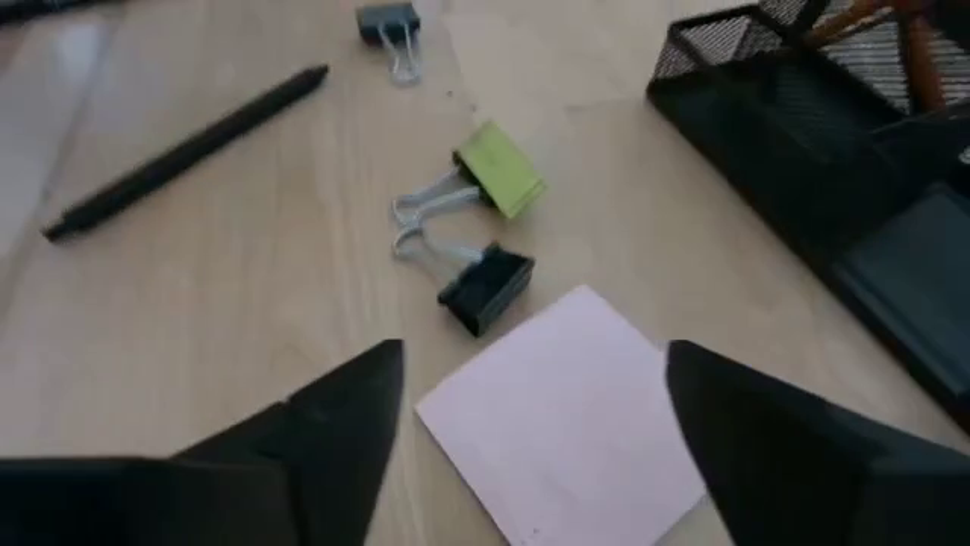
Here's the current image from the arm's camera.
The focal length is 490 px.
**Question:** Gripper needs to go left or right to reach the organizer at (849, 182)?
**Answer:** My answer: right.

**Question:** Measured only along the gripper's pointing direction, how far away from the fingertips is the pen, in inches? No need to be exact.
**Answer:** Still 5 inches.

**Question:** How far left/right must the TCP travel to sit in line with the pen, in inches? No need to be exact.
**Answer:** Around 6 inches left.

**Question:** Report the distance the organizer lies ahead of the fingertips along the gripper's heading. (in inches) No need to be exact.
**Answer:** Looks like 4 inches.

